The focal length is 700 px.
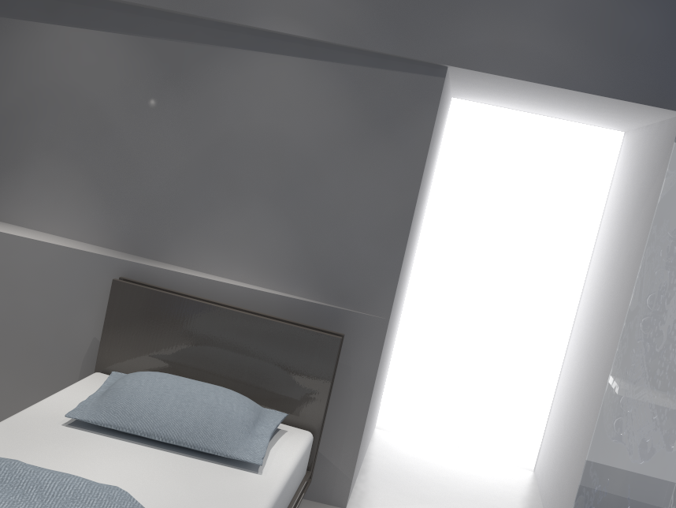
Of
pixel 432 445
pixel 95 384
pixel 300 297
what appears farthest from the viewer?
pixel 432 445

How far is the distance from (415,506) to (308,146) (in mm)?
1774

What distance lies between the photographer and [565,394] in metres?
3.75

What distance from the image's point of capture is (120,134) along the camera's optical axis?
3.19 m

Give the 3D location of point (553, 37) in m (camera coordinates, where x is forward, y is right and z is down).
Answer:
(2.80, 0.87, -0.87)

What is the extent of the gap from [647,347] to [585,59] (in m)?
1.16

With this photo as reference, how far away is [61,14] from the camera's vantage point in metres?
3.18

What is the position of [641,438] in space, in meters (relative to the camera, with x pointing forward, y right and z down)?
(2.32, 1.01, 0.61)

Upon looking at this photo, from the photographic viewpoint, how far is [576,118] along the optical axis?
3.70 meters

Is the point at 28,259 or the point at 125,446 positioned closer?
the point at 125,446

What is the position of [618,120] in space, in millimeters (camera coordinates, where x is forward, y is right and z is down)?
(3401, 1367, -652)

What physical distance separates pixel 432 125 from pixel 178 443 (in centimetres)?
161

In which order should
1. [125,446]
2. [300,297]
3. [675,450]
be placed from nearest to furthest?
[675,450] < [125,446] < [300,297]

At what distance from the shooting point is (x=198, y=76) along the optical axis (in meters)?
3.09

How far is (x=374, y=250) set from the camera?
303cm

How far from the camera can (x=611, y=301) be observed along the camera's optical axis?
10.6 ft

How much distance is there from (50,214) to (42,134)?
14.7 inches

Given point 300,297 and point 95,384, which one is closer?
point 95,384

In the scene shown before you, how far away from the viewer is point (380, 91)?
2.96 meters

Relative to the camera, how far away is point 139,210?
10.5ft

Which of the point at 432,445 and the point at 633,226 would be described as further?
the point at 432,445

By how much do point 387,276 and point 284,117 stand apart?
0.82 metres

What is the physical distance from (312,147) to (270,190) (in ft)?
0.88
